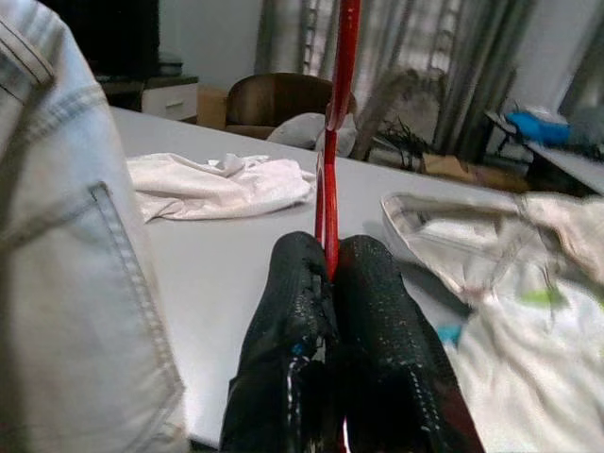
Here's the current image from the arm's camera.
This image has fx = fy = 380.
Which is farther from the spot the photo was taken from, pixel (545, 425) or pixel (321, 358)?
Pixel (545, 425), by depth.
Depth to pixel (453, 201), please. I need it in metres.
Close to 0.446m.
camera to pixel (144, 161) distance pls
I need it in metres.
It's 0.458m away.
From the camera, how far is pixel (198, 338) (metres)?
0.305m or so.
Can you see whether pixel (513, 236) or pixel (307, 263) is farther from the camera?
It's pixel (513, 236).
